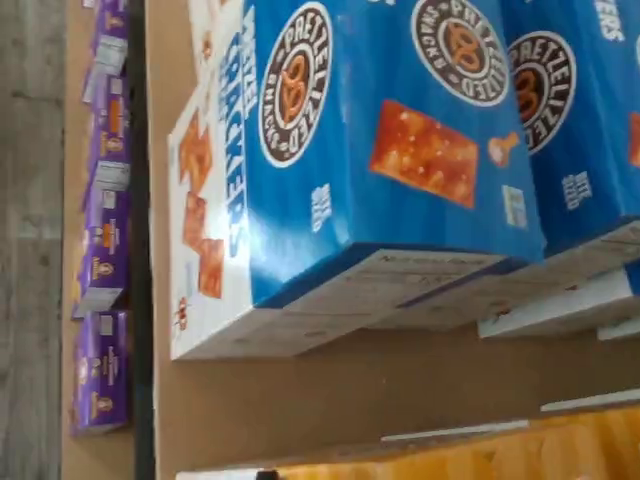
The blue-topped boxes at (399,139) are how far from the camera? 0.174 meters.
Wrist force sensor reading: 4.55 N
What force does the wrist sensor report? 4.55 N
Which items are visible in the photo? The photo shows blue and white cracker boxes, small purple boxes, brown shelf-like surfaces, orange-yellow packaging and a grey floor.
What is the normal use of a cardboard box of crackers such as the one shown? Storing and selling crackers.
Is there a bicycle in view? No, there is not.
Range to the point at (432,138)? 0.179 meters.
